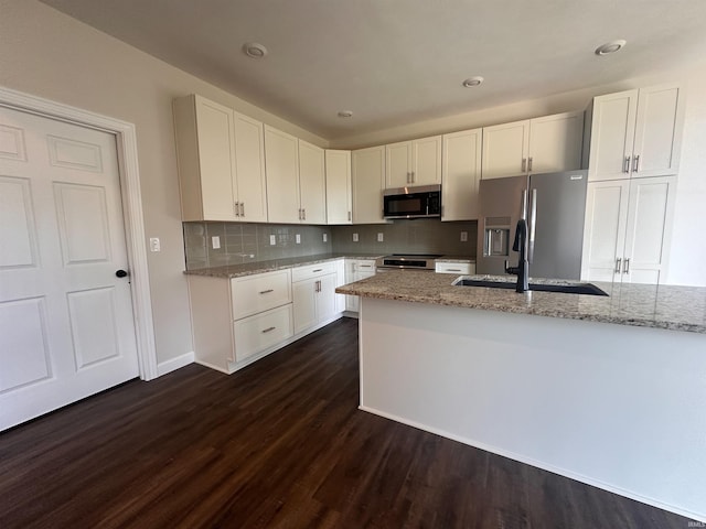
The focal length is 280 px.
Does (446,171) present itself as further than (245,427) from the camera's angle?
Yes

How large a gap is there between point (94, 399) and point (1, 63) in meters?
2.26

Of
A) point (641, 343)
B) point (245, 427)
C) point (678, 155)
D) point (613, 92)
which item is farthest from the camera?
point (613, 92)

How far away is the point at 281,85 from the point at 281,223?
1.40 meters

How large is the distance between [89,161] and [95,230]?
51cm

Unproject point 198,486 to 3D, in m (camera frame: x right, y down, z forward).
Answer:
(-0.77, 1.10, 1.38)

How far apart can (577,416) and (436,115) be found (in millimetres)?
3461

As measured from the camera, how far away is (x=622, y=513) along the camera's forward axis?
1.22m

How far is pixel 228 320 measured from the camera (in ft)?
8.05

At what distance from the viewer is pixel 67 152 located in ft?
6.43

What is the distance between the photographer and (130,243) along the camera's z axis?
225cm

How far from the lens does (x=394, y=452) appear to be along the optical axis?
159 cm

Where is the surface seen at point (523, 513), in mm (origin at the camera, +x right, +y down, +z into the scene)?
(746, 1089, 1221)

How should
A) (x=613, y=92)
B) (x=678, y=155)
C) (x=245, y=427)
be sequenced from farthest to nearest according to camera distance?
(x=613, y=92) → (x=678, y=155) → (x=245, y=427)

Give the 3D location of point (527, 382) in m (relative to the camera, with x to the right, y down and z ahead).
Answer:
(0.93, 0.63, 1.48)

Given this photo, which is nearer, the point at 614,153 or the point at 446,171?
the point at 614,153

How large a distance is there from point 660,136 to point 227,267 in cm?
407

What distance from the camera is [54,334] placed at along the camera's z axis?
1945mm

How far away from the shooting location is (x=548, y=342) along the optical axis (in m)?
1.42

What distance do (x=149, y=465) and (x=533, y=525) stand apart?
1.89 meters

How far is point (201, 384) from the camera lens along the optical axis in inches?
92.1

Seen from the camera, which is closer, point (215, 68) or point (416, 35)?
point (416, 35)

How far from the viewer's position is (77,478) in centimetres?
144
